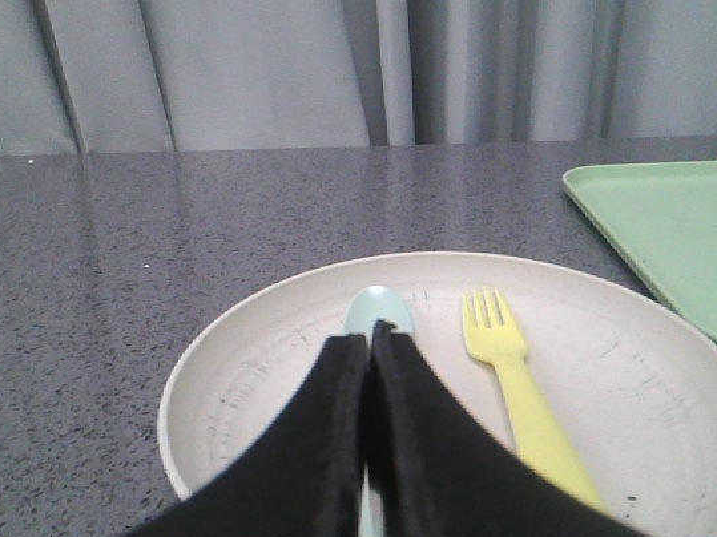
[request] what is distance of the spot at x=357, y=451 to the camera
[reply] 90 millimeters.
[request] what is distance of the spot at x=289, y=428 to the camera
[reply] 85 millimeters.
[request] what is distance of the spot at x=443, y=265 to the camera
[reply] 327 millimeters.
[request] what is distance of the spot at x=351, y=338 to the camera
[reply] 118 millimeters.
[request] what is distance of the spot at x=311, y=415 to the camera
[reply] 89 millimeters.
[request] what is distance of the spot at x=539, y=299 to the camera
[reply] 307 millimeters.
